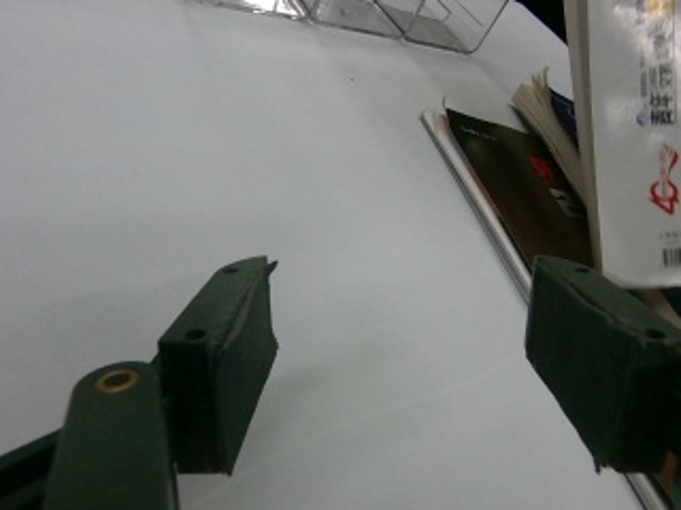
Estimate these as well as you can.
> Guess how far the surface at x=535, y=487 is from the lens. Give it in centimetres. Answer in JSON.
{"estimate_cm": 14.7}
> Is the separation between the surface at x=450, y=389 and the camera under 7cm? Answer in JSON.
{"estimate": false}
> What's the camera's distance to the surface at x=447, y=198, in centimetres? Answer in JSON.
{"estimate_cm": 22.2}
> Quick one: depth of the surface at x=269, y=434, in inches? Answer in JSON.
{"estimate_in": 4.9}
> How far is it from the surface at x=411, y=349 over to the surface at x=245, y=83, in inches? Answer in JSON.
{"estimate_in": 5.2}
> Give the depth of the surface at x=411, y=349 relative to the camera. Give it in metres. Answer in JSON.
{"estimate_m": 0.160}
